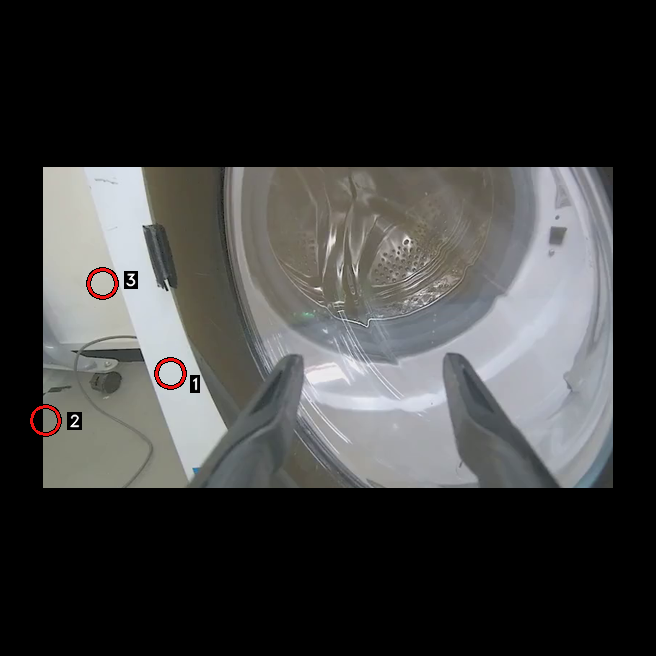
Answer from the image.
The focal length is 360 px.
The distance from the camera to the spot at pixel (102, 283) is 988mm.
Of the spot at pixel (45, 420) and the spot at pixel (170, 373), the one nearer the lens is the spot at pixel (170, 373).
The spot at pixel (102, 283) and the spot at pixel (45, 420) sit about 355mm from each other.
